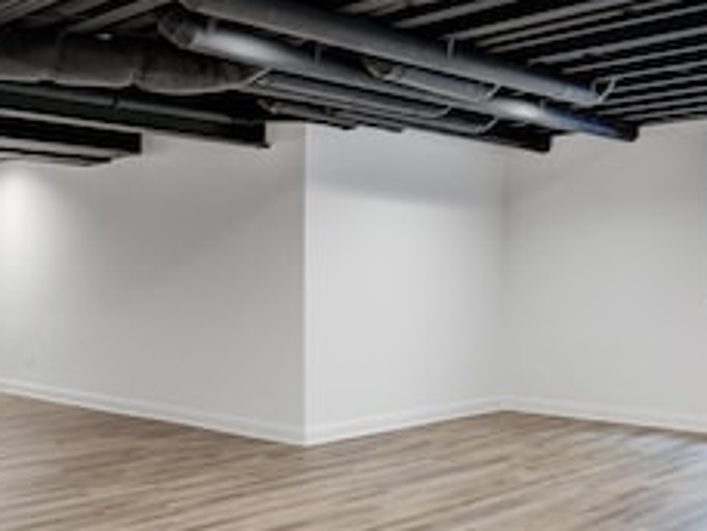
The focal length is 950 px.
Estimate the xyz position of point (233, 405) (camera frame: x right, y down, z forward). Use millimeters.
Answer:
(-1021, 1158, 7755)

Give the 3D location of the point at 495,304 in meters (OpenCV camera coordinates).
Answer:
(1.30, 0.37, 9.33)

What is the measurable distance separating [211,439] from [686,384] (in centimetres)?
402

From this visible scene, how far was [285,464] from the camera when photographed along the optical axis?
21.4 feet

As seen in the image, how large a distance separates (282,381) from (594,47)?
11.1ft

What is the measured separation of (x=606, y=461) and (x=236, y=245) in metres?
3.23

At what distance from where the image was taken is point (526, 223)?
30.6 ft

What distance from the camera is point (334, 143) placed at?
7.60 m

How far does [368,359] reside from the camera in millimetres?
7868

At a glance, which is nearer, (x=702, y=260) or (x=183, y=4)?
(x=183, y=4)

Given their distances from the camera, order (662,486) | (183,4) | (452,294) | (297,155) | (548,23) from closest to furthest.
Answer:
(183,4), (548,23), (662,486), (297,155), (452,294)

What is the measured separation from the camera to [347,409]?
7643 mm

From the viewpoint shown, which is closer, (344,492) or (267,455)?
(344,492)

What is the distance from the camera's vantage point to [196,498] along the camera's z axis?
5.49 metres

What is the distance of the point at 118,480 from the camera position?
5.90 meters

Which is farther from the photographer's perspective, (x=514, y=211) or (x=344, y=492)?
(x=514, y=211)

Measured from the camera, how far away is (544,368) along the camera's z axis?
9170 mm

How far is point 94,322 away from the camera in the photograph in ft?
29.2

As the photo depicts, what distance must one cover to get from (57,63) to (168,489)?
2.63 meters

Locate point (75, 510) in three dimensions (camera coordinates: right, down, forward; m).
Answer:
(-1.56, 1.36, 5.12)

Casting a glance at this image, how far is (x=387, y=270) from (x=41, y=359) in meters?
3.85

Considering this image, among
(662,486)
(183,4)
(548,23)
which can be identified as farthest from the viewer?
(662,486)

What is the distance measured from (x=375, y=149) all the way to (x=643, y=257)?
8.40 ft
